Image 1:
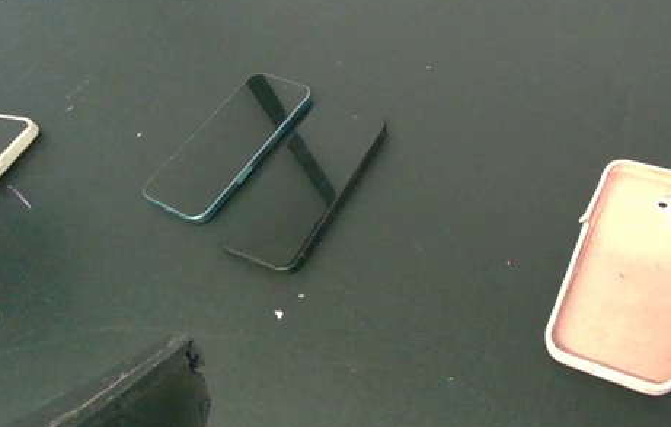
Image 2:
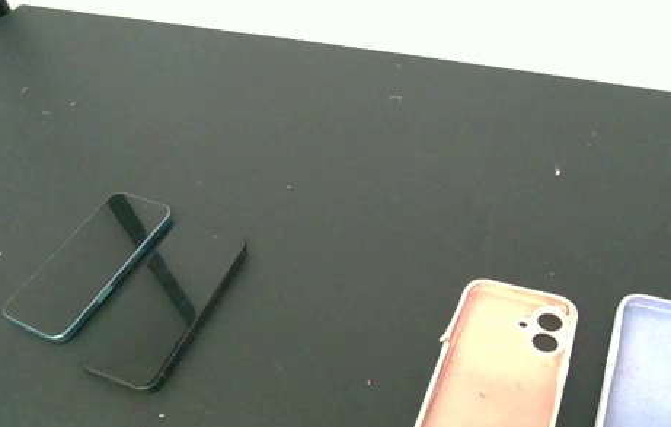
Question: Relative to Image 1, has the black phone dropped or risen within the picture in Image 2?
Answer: Dropped.

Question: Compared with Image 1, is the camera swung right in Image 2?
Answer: Yes.

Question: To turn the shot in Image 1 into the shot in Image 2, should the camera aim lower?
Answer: No.

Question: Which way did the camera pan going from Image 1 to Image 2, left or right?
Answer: Right.

